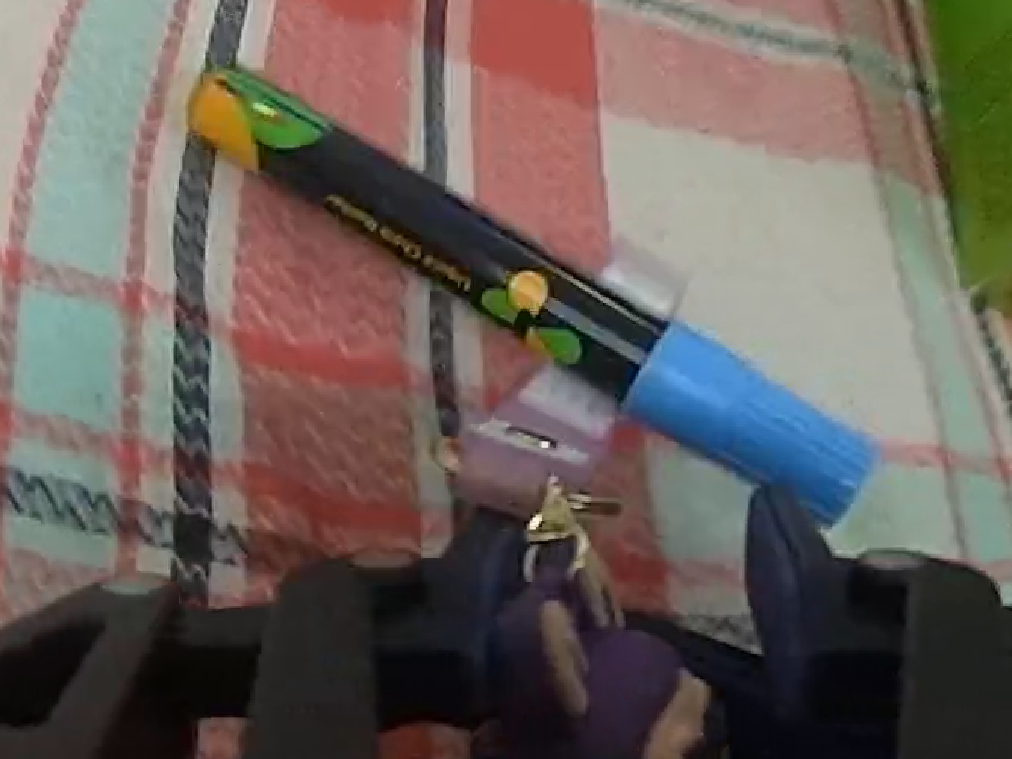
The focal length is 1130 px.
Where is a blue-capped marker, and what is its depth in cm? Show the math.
Pixel: (667, 376)
Opposite edges: (191, 100), (861, 486)
Size in the image = √((861 − 191)² + (486 − 100)²) = 773 px
Real size ≈ 13.9 cm
Depth = focal length × real size / size in the image = 1130 × 13.9 / 773 = 20.3 cm
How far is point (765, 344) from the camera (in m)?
0.244
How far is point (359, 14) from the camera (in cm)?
23.6
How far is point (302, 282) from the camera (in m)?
0.197
